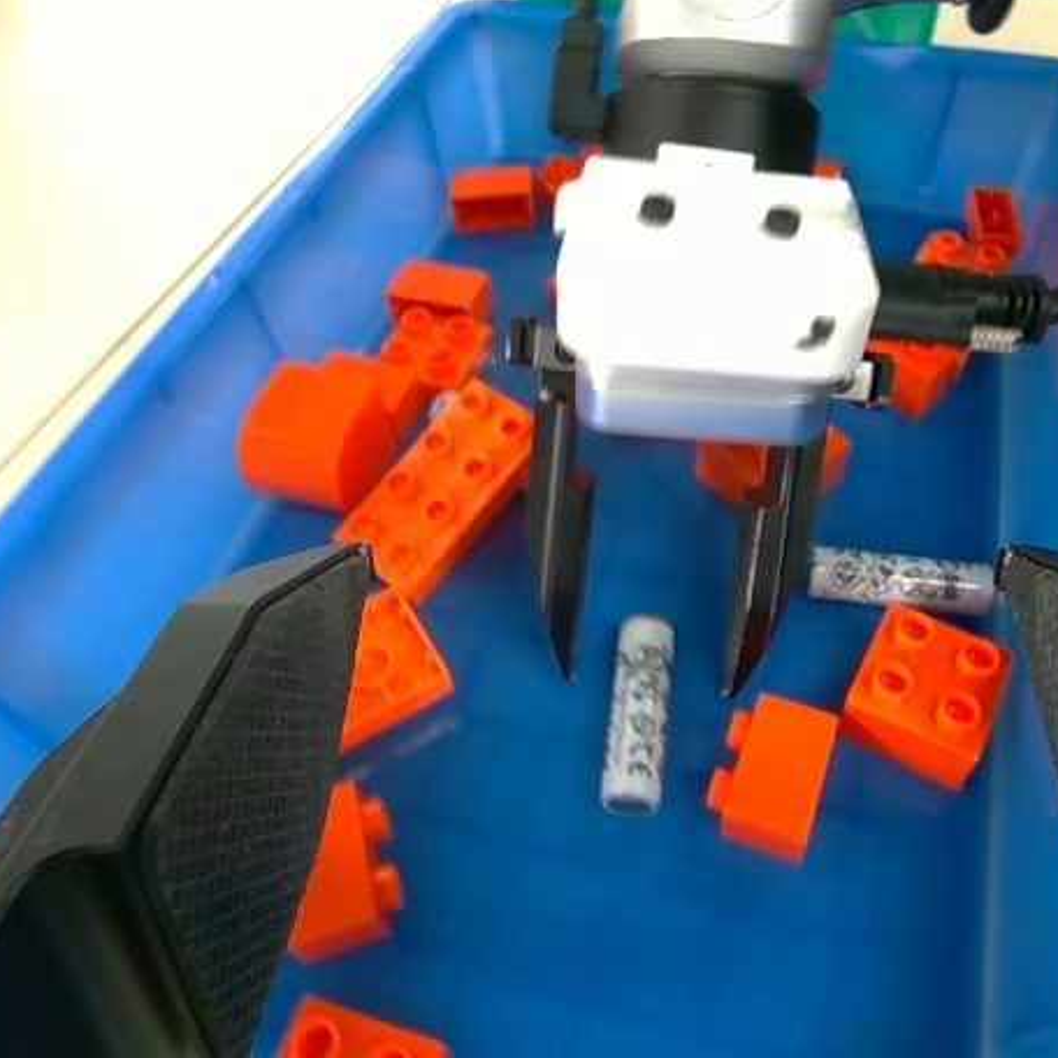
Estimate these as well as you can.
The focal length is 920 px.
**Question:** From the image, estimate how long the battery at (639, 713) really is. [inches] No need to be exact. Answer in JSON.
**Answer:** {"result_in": 2}

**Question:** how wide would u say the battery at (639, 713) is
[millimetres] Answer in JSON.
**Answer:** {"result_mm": 13}

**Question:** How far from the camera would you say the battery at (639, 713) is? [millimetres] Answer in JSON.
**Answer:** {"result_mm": 206}

